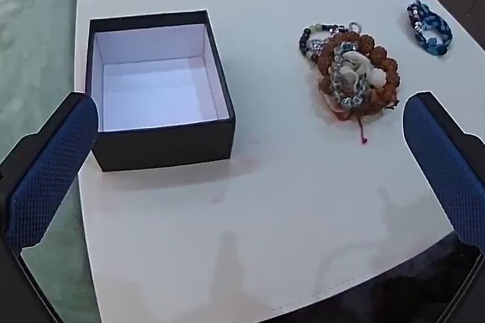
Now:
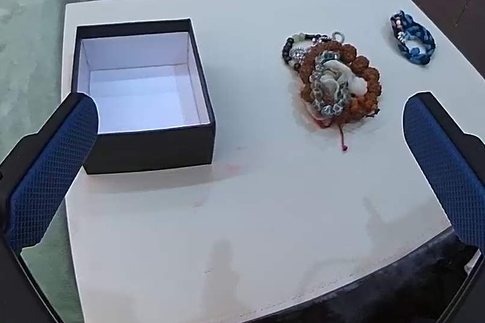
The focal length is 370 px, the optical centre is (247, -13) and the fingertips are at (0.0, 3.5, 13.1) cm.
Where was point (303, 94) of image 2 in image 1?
[321, 85]
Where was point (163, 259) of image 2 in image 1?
[179, 257]
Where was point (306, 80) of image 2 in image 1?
[325, 71]
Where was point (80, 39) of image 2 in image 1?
[93, 32]
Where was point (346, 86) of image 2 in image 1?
[365, 77]
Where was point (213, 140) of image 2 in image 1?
[233, 134]
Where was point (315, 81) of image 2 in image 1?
[334, 72]
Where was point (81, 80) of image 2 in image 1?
[95, 74]
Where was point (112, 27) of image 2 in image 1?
[126, 20]
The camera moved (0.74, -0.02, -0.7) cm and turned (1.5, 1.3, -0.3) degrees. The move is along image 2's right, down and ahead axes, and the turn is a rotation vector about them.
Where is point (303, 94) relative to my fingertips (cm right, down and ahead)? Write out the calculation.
In image 1: (321, 85)
Lens distortion: small
With the camera's turn undone = (321, 85) rotated by (-1.5, -1.3, 0.3) degrees = (312, 95)
Shift in x = 312 - 303 = 9 px, too small to triangulate
Estimated depth ≈ 32.3 cm
Right of the camera ≈ 5.0 cm
Down from the camera ≈ 9.6 cm
From the fingertips = (right, down, depth) - fingertips = (5.0, 9.6, 32.3) - (0.0, 3.5, 13.1) = (5.0, 6.1, 19.2) cm
Would closing now pinch that exact spot? no
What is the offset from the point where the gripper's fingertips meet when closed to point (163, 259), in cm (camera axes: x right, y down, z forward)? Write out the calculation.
In image 1: (179, 257)
Lens distortion: too large to triangulate
Estimated depth ≈ 20.1 cm
Right of the camera ≈ -5.8 cm
Down from the camera ≈ 18.9 cm
From the fingertips = (right, down, depth) - fingertips = (-5.8, 18.9, 20.1) - (0.0, 3.5, 13.1) = (-5.8, 15.4, 7.0) cm
Would closing now pinch that exact spot? no
